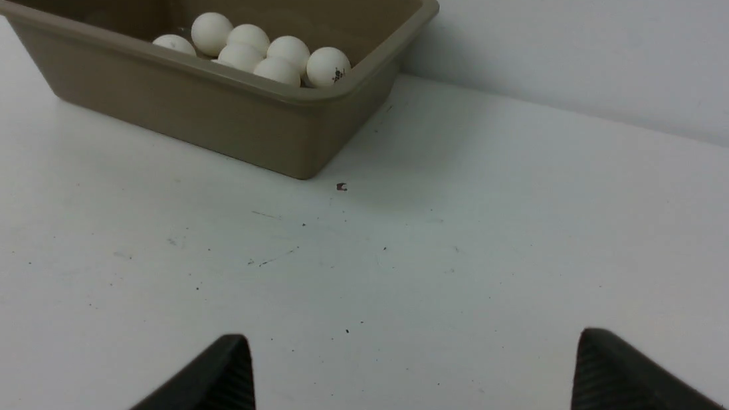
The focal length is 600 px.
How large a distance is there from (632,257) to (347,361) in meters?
0.218

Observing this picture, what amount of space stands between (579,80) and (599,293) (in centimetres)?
25.7

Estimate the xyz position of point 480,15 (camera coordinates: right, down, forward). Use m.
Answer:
(0.108, -0.176, 0.561)

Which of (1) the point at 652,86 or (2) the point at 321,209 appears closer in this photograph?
(2) the point at 321,209

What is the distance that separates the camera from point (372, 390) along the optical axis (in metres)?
0.319

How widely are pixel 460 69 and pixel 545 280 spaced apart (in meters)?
0.279

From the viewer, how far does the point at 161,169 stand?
462mm

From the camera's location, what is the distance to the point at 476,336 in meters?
0.350

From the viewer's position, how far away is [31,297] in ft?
1.175

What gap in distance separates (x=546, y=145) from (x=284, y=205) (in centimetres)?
23.8

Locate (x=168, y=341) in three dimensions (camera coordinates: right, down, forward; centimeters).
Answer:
(-10.8, 7.5, 33.8)

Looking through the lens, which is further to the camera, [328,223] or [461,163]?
[461,163]

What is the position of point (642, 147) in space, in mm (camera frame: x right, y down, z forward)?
(247, -51, 527)

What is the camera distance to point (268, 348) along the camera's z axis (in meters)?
0.337

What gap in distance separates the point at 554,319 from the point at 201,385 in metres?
0.309

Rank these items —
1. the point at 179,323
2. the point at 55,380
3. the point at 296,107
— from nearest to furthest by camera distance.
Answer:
the point at 55,380
the point at 179,323
the point at 296,107

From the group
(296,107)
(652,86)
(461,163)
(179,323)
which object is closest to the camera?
(179,323)

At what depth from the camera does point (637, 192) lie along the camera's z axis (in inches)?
18.70

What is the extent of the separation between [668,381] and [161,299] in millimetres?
319

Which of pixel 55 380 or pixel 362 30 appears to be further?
pixel 362 30

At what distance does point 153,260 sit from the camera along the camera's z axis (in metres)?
0.386

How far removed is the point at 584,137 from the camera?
536 mm

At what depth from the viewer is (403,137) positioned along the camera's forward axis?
519 mm
